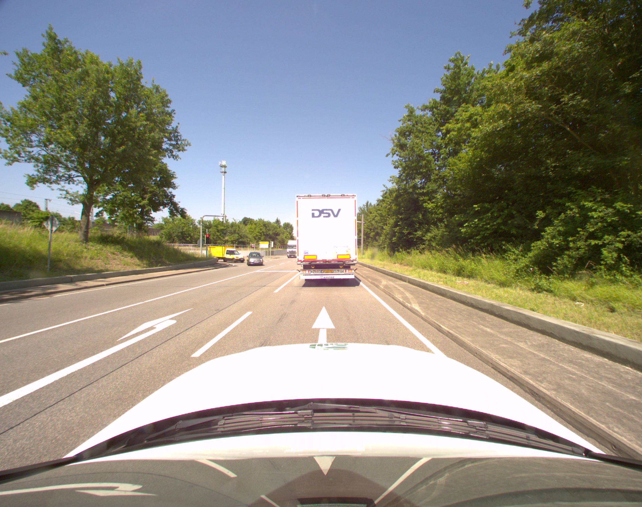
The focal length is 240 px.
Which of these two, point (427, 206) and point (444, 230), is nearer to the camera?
point (444, 230)

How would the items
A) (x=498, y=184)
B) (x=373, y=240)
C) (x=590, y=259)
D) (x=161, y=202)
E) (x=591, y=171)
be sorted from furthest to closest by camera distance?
(x=373, y=240) > (x=161, y=202) > (x=498, y=184) > (x=591, y=171) > (x=590, y=259)

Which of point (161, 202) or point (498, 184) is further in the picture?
point (161, 202)

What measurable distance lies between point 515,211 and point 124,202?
33.6 metres

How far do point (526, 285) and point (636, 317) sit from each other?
246cm

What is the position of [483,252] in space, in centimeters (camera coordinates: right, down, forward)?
(646, 0, 982)

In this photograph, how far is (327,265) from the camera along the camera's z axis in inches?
477

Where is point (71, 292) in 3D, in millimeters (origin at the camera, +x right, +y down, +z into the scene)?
(-9828, 1529, 9280)

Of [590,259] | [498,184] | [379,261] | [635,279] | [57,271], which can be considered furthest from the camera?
[379,261]

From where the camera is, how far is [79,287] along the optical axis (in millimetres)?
9813

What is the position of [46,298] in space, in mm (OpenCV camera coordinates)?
(-9420, 1544, 8121)

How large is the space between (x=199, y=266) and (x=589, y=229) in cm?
2379

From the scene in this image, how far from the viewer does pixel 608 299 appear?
479cm

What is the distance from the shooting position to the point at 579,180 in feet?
27.6

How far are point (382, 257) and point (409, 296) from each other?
16.2 meters

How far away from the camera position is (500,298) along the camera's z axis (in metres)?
5.95

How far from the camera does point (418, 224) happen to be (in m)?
17.4

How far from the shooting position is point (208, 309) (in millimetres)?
6514

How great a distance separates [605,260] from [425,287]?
438cm

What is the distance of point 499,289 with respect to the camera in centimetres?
684

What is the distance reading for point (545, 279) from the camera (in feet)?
21.4

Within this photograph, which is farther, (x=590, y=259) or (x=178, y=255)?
(x=178, y=255)

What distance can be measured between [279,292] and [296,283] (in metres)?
2.87
